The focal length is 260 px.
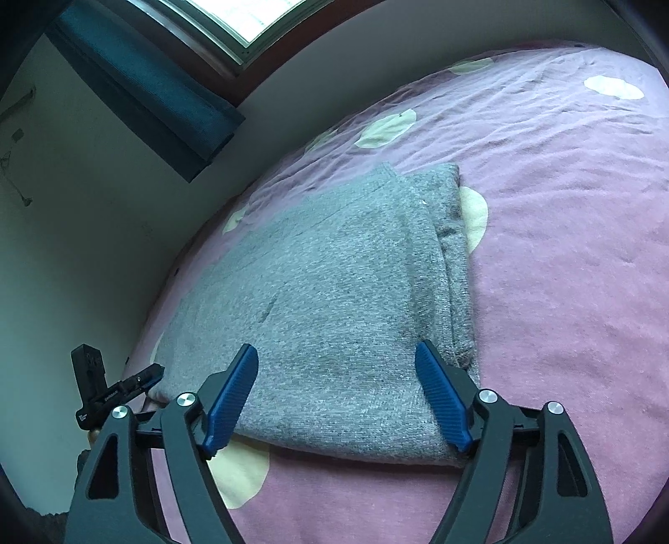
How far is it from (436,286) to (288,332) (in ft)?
0.362

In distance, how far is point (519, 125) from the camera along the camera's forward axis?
0.180 metres

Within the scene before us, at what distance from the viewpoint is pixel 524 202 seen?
135 mm

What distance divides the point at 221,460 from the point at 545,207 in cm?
29.8

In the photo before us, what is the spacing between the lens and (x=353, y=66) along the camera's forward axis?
48.2cm

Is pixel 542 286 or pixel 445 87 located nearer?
pixel 542 286

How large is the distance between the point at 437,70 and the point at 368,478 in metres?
0.736

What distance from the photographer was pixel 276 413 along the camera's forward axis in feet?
0.464

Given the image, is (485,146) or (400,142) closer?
(485,146)

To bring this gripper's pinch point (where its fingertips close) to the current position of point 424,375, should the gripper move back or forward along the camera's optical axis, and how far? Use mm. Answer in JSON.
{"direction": "back", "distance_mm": 29}

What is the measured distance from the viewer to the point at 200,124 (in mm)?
543

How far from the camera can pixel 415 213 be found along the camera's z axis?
173 mm

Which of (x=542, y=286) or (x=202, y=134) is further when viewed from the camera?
(x=202, y=134)

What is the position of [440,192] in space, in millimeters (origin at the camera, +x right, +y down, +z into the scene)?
(75, -63, 171)

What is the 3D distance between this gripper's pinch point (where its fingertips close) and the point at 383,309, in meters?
0.036

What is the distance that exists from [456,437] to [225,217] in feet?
2.415

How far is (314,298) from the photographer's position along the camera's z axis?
0.192 metres

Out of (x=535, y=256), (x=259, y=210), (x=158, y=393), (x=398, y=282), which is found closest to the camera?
(x=535, y=256)

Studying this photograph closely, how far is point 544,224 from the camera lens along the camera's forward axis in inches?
4.62

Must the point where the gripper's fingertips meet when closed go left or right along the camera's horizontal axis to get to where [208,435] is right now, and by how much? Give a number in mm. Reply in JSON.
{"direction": "left", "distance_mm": 41}

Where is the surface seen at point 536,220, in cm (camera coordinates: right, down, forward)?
(12.3, -3.6, 12.3)

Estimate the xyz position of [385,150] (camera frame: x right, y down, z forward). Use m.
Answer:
(0.063, -0.172, 0.312)

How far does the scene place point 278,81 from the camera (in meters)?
0.526

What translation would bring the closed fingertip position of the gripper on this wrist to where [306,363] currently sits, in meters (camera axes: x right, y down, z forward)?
(-0.021, 0.017, 0.028)

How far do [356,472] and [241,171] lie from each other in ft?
2.761

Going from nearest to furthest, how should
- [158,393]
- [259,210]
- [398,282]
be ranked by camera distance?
[398,282] → [158,393] → [259,210]

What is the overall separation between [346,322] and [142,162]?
1.066m
